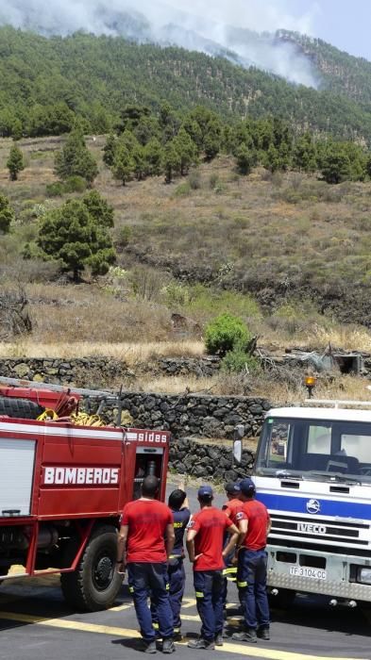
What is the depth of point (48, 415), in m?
10.367
